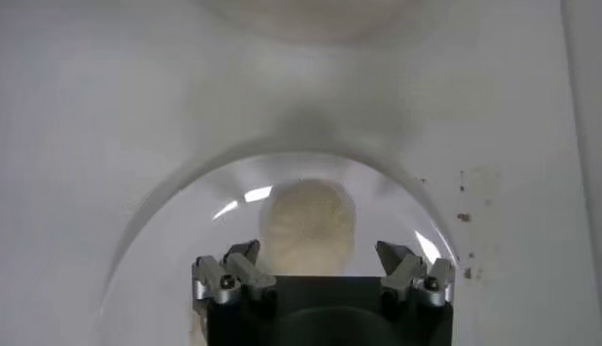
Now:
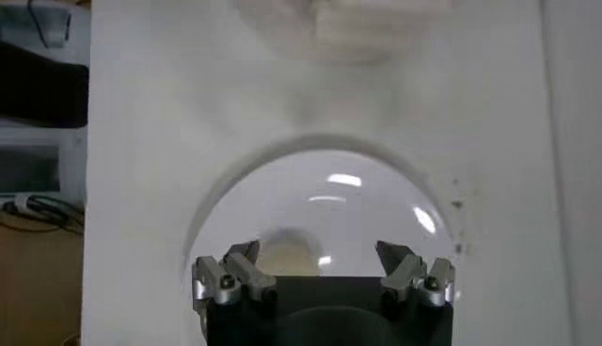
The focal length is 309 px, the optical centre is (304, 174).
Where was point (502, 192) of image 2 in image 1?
[519, 200]
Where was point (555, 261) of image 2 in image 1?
[587, 285]
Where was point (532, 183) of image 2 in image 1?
[555, 189]
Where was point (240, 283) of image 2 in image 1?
on the gripper
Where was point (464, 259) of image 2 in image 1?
[474, 285]
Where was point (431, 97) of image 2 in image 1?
[427, 84]
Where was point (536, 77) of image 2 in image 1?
[555, 58]
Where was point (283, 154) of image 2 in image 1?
[240, 159]
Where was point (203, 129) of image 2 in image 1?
[134, 128]
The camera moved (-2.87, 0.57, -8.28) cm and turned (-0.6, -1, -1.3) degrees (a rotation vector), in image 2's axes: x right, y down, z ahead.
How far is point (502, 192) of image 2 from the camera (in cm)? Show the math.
In image 1: (519, 200)
Lens distortion: small
With the camera's turn undone = (519, 200) rotated by (0.6, 1, 1.3) degrees = (526, 202)
Parallax in x = 526 - 502 = 24 px
Pixels from centre = 526 - 304 = 222 px
Depth = (focal length × move right - pixels from centre × move ahead) / parallax = (309 × (-2.87) - 222 × (-8.28)) / 24 = (-886.83 - (-1838.16)) / 24 = 951.33 / 24 = 39.6 cm
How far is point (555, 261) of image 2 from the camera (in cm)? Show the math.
In image 1: (587, 285)
Lens distortion: small
With the camera's turn undone = (587, 285) rotated by (0.6, 1, 1.3) degrees = (593, 290)
Parallax in x = 593 - 555 = 38 px
Pixels from centre = 593 - 304 = 289 px
Depth = (focal length × move right - pixels from centre × move ahead) / parallax = (309 × (-2.87) - 289 × (-8.28)) / 38 = (-886.83 - (-2392.92)) / 38 = 1506.09 / 38 = 39.6 cm
